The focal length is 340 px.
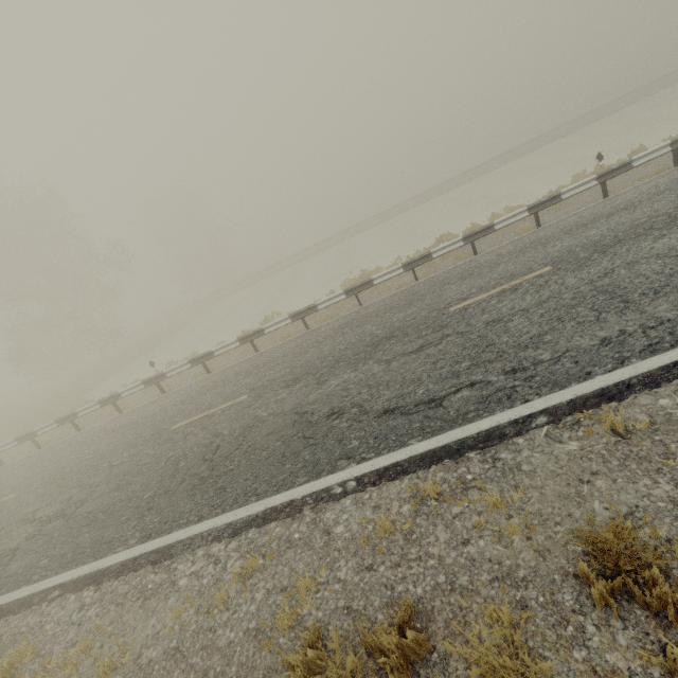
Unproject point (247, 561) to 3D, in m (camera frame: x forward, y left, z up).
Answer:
(4.00, 1.08, -2.63)

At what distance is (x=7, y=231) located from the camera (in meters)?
25.2

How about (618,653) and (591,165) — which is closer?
(618,653)

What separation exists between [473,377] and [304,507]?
3039 mm

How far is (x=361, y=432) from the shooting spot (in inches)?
202

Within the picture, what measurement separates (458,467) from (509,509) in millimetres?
734

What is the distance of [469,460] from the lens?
4035mm

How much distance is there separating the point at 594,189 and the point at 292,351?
39.5 ft

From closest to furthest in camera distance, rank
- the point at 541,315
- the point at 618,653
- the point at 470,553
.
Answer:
1. the point at 618,653
2. the point at 470,553
3. the point at 541,315

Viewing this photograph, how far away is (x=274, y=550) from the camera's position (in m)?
4.16

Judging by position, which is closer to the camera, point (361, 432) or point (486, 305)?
point (361, 432)

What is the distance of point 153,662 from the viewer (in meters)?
3.58

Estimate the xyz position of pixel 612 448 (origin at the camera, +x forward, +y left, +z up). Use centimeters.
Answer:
(343, -277, -111)

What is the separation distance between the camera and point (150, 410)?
36.3ft

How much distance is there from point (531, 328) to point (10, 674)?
28.1 feet

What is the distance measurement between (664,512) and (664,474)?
0.40 metres

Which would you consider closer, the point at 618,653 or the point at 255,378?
the point at 618,653

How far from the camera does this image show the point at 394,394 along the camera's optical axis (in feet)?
18.4

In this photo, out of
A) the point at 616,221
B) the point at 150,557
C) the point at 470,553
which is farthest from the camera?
the point at 616,221

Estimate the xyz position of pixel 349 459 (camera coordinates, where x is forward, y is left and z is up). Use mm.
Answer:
(4777, -142, -1694)

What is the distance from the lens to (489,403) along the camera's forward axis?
4.52m

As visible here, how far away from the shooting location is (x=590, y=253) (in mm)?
6898
